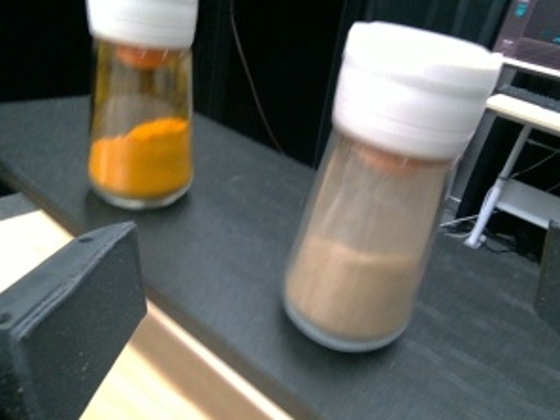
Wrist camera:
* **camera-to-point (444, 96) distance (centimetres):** 12.9
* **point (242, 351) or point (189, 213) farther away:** point (189, 213)
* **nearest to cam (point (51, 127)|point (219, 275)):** point (219, 275)
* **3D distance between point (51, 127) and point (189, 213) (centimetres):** 15.3
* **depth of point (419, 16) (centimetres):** 199.3
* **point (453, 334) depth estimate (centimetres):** 19.2
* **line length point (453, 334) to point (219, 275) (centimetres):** 11.6
